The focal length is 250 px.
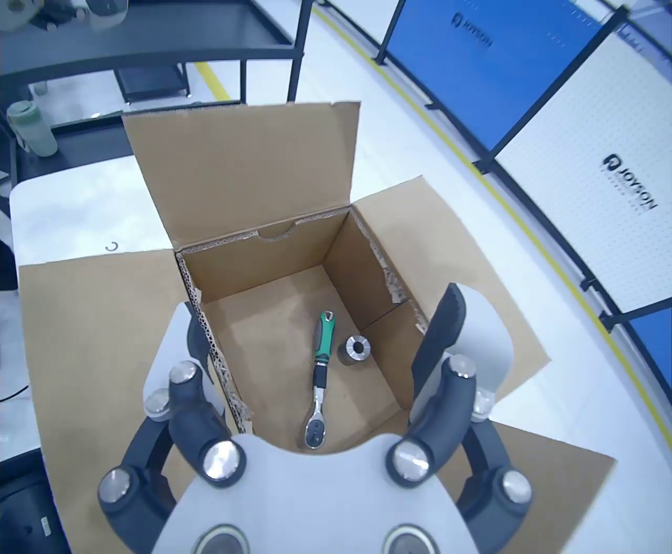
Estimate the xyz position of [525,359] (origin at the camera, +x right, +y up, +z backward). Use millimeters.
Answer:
(231, -95, -291)

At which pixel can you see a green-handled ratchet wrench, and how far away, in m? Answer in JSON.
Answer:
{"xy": [319, 377], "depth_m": 0.377}

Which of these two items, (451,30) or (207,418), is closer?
(207,418)

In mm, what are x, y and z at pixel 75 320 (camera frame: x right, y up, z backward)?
(-202, -32, -192)

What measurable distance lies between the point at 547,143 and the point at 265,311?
2.279 meters

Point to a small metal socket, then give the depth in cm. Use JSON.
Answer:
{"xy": [357, 351], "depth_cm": 39.0}

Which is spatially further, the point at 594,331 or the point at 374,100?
the point at 374,100

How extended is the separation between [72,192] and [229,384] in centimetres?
49.2

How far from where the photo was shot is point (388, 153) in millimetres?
1743

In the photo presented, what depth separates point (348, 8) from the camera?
90.60 inches

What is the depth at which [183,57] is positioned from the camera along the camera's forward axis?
0.487 metres

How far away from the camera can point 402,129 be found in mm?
1943

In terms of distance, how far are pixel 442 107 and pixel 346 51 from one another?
107.1 cm

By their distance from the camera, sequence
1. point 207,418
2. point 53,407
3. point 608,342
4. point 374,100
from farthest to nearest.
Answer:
point 374,100 → point 608,342 → point 53,407 → point 207,418

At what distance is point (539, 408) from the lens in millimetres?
1193

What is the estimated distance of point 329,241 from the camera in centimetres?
40.6

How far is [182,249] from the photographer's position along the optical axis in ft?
0.870

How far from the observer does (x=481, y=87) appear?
1.838m

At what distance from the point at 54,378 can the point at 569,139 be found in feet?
8.074
